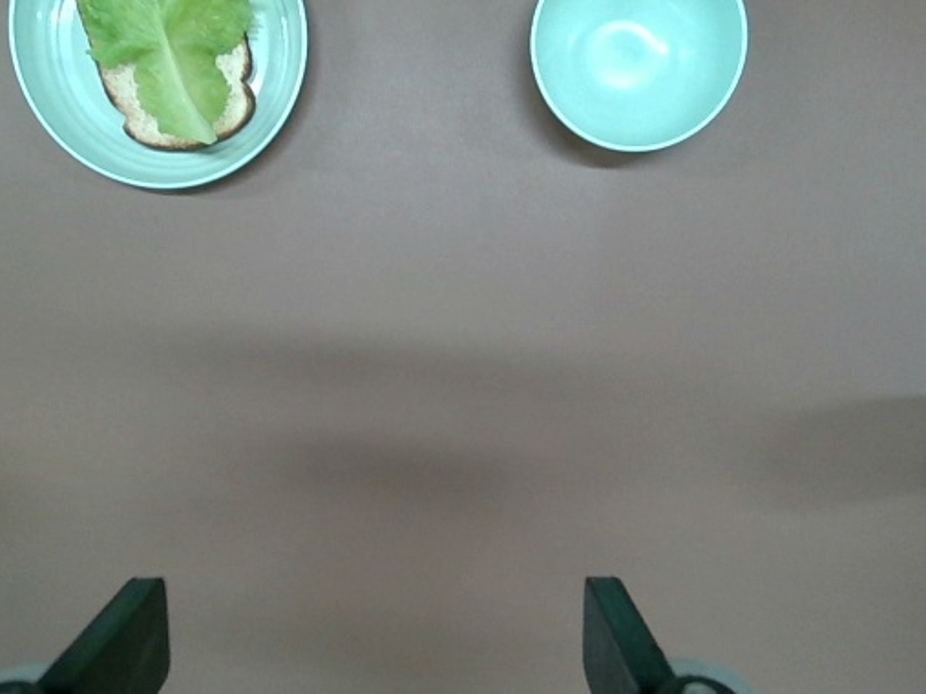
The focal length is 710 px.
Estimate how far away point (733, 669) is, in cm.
56.4
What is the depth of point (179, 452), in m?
0.54
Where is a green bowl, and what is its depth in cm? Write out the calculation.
Position in the image: (636, 39)
Edges: (530, 41), (747, 41)
Size in pixels = 747 - 530 = 217 px
Physical size ~ 13.6 cm
Distance from the camera = focal length * physical size / size in pixels = 710 * 13.6 / 217 = 44.5 cm
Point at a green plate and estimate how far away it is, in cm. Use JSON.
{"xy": [42, 83], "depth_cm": 48.0}
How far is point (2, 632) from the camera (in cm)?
56.3
